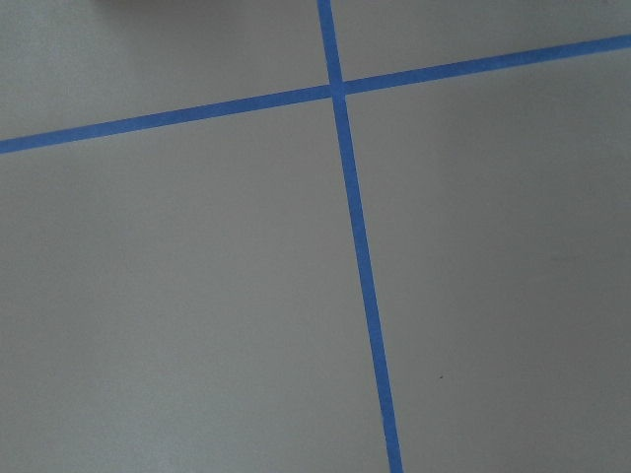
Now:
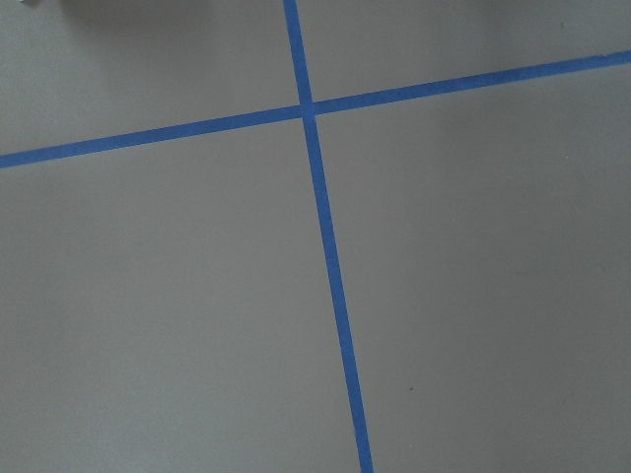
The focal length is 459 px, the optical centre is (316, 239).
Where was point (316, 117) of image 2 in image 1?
[347, 97]
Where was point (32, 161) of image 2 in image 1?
[57, 142]
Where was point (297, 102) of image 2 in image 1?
[326, 82]
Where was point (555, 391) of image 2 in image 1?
[592, 383]
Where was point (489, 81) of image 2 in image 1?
[527, 59]
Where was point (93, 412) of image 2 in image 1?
[117, 396]
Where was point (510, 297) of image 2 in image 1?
[546, 284]
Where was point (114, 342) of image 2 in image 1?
[139, 326]
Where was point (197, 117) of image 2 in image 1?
[224, 97]
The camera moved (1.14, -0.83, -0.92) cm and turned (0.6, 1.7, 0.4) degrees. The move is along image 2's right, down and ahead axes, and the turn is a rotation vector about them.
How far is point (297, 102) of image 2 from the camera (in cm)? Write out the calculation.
Match in image 1: (326, 82)
Lens distortion: small
Corrected for the turn = (326, 82) rotated by (-0.6, -1.7, -0.4) degrees = (311, 87)
Shift in y = 87 - 102 = -15 px
Pixels from centre = 87 - 239 = -152 px
Depth = (focal length · move down - pixels from centre · move ahead) / shift = (459 · (-0.83) - (-152) · (-0.92)) / (-15) = (-380.97 - 139.84) / (-15) = -520.81 / (-15) = 34.7 cm
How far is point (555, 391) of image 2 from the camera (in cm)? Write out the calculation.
Match in image 1: (592, 383)
Lens distortion: small
Corrected for the turn = (592, 383) rotated by (-0.6, -1.7, -0.4) degrees = (576, 384)
Shift in x = 576 - 555 = 21 px
Pixels from centre = 576 - 316 = 260 px
Depth = (focal length · move right - pixels from centre · move ahead) / shift = (459 · 1.14 - 260 · (-0.92)) / 21 = (523.26 - (-239.2)) / 21 = 762.46 / 21 = 36.3 cm
